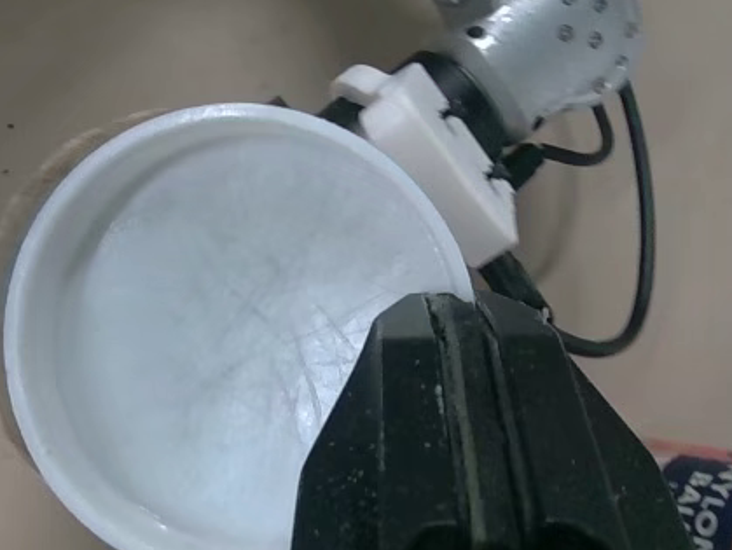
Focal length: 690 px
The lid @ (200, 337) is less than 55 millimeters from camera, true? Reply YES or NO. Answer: NO.
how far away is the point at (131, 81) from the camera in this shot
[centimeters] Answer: 24.9 centimeters.
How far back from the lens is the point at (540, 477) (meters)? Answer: 0.059 meters.
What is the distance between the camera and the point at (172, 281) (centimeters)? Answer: 10.6 centimeters.
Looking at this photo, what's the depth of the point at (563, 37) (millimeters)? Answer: 219 millimeters.
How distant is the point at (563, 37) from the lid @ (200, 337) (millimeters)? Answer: 169 millimeters.
